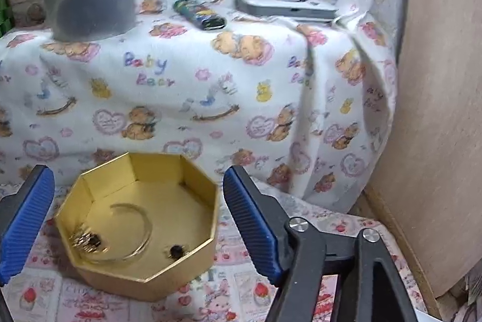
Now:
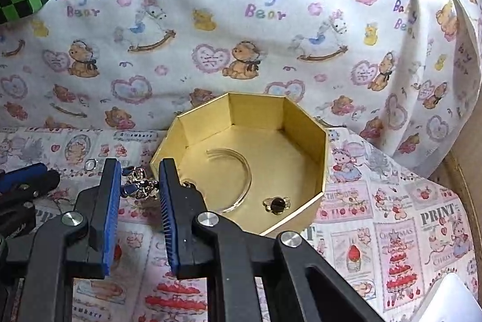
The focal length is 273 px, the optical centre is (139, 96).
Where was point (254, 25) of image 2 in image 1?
[146, 92]
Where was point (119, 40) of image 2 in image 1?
[28, 104]
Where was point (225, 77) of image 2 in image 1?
[124, 138]
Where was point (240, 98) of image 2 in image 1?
[139, 157]
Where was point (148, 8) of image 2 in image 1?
[52, 77]
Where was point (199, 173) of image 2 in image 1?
[103, 225]
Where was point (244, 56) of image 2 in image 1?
[140, 119]
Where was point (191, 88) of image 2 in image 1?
[93, 148]
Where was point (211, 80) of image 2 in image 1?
[111, 141]
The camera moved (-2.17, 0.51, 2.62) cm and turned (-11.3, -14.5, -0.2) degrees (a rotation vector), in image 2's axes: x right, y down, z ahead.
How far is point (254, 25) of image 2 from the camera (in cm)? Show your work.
In image 1: (146, 92)
Lens distortion: too large to triangulate
Depth ≈ 16.8 cm
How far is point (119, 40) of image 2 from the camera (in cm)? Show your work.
In image 1: (28, 104)
Lens distortion: too large to triangulate
Depth ≈ 20.9 cm
